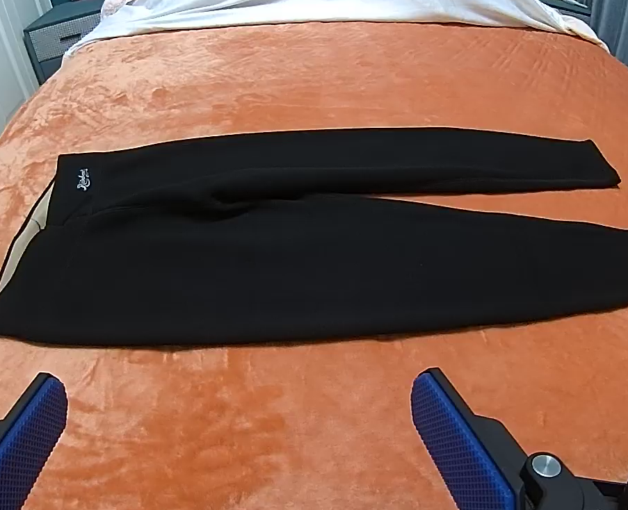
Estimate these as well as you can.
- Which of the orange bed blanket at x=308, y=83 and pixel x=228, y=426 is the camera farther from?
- the orange bed blanket at x=308, y=83
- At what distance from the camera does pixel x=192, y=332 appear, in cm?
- 38.5 cm
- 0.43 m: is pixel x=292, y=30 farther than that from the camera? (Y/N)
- Y
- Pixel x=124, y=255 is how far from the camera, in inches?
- 17.4 in
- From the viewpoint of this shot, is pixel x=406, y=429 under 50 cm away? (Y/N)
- Y
